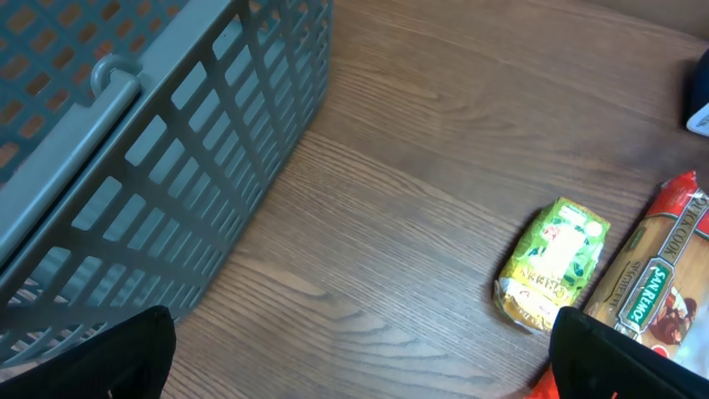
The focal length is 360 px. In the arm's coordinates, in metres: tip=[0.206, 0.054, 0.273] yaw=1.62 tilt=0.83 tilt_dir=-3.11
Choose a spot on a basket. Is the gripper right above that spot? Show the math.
Basket: at (167, 145)
Spot straight below the gripper: (347, 338)
Error right in the picture ≈ -0.102 m
Error up in the picture ≈ 0.097 m
Picture right, in the arm's axes = (cos(yaw), sin(yaw)) = (cos(1.62), sin(1.62)) = (-0.049, 0.999)
Picture up, in the arm's axes = (-sin(yaw), cos(yaw)) = (-0.999, -0.049)
Move = error right * picture right + error up * picture up = -0.102 * (-0.049, 0.999) + 0.097 * (-0.999, -0.049) = (-0.092, -0.107) m
New position = tip + move = (0.206, 0.054) + (-0.092, -0.107) = (0.114, -0.053) m
Distance to move = sqrt((-0.092)^2 + (-0.107)^2) = 0.141 m
Lined up (within 0.02 m)? 0.141 >= 0.02, so no
